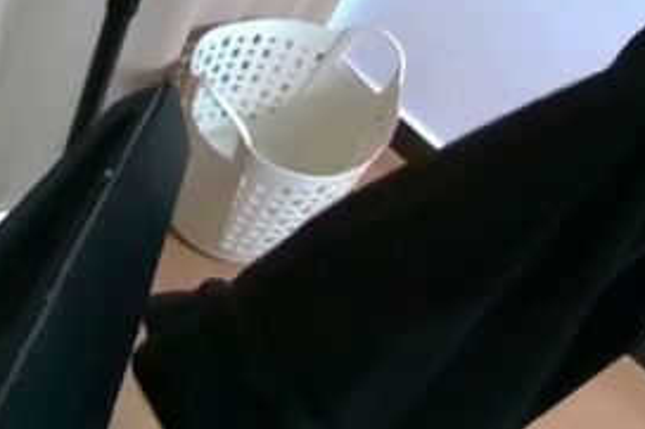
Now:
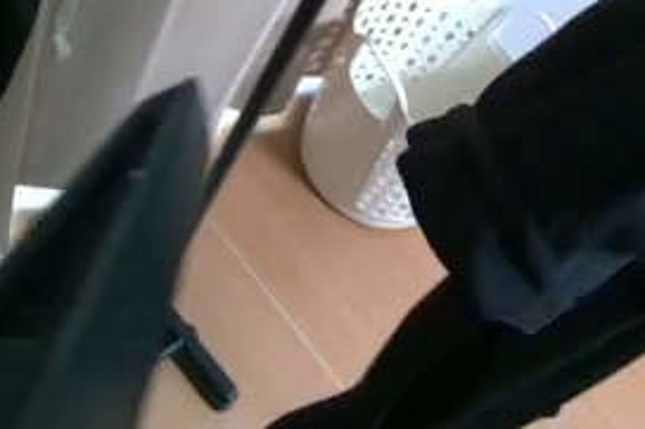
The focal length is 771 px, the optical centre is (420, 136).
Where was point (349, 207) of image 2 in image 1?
[216, 249]
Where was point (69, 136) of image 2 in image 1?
out of view
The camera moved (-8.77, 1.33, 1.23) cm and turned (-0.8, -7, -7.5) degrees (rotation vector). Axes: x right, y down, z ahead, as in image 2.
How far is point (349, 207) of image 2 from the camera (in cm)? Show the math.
In image 1: (216, 249)
Lens distortion: small
Corrected for the turn = (216, 249) rotated by (0.8, 7, 7.5) degrees = (302, 215)
Disparity in x = 302 − 349 = -47 px
Pixels from centre = 302 − 420 = -118 px
Depth = (focal length × move right − pixels from centre × move ahead) / disparity = (771 × (-8.77) − (-118) × 1.23) / (-47) = (-6761.67 − (-145.14)) / (-47) = -6616.53 / (-47) = 140.8 cm
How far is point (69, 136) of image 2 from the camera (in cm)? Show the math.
In image 1: out of view, so can't triangulate
Depth by eye ≈ 102.5 cm
